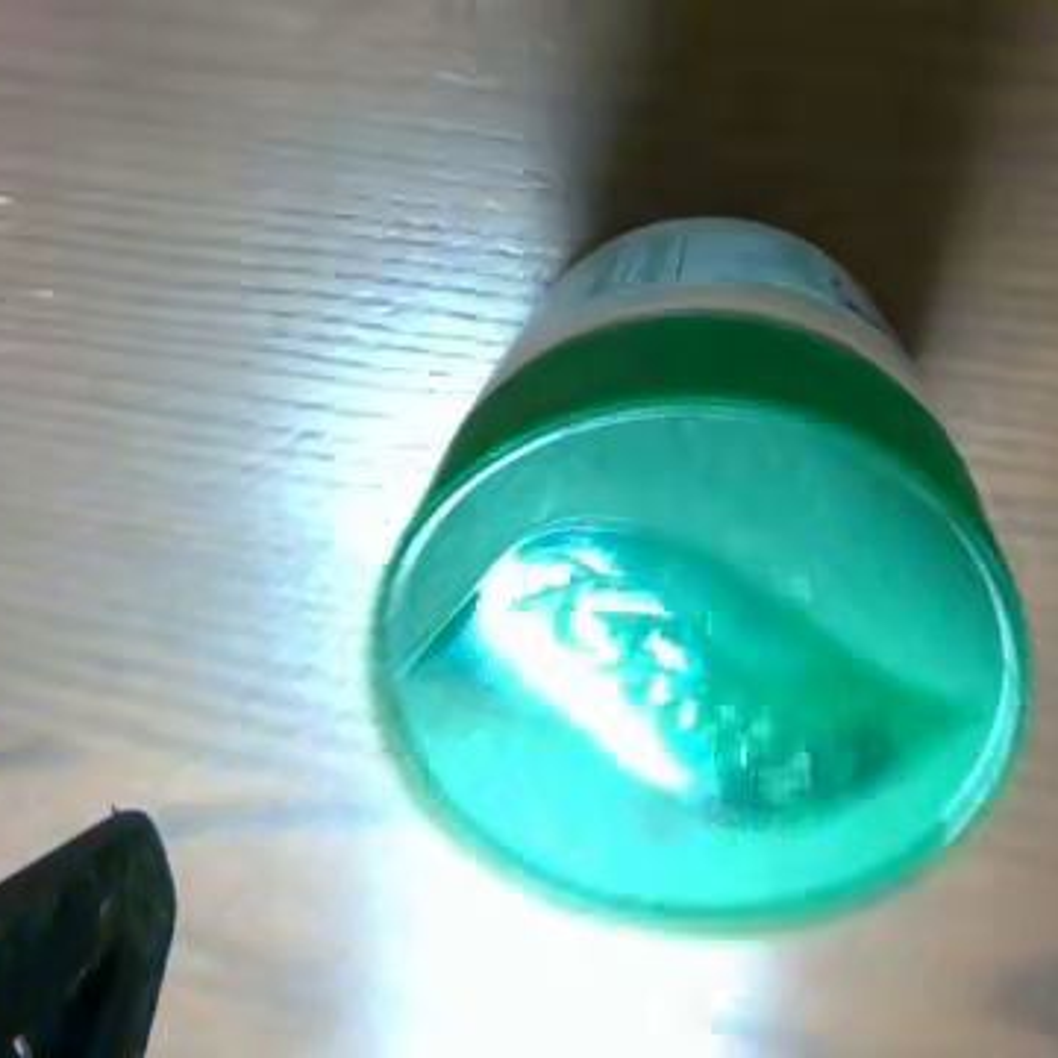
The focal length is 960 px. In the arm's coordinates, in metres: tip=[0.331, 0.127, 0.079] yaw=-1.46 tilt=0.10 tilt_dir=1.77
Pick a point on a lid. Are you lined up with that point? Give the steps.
Lid: at (706, 680)
Where the gripper would land: (613, 828)
Gap right in the image ≈ 0.008 m
Gap up in the image ≈ 0.017 m
Image right, in the arm's axes = (cos(yaw), sin(yaw)) = (cos(-1.46), sin(-1.46)) = (0.111, -0.994)
Image up, in the arm's axes = (-sin(yaw), cos(yaw)) = (0.994, 0.111)
Move = gap right × image right + gap up × image up = 0.008 × (0.111, -0.994) + 0.017 × (0.994, 0.111) = (0.018, -0.006) m
Target = tip + move = (0.331, 0.127) + (0.018, -0.006) = (0.349, 0.121) m
Distance to move = √(0.018² + (-0.006)²) = 0.019 m
Lined up (within 0.02 m)? 0.019 < 0.02, so yes
